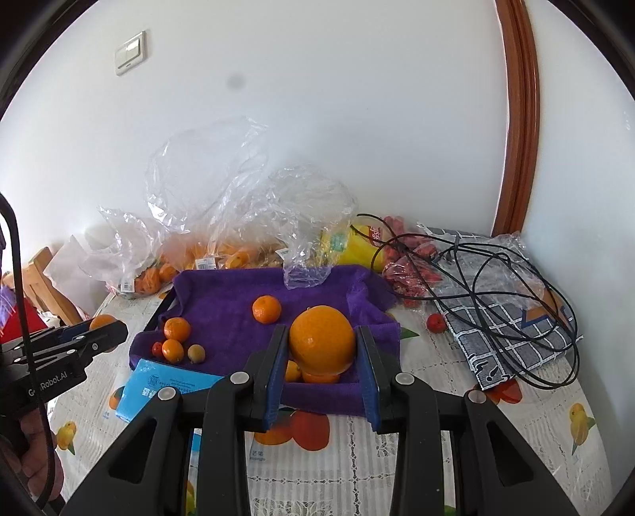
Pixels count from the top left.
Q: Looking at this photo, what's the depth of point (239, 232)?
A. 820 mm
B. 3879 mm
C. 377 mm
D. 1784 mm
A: C. 377 mm
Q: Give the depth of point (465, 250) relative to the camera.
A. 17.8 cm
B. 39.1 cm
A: B. 39.1 cm
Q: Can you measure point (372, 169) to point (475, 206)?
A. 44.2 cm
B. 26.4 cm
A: B. 26.4 cm
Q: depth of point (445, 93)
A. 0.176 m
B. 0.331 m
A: B. 0.331 m
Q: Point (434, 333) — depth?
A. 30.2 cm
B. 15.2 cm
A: A. 30.2 cm
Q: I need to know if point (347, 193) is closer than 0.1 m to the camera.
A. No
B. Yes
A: A. No
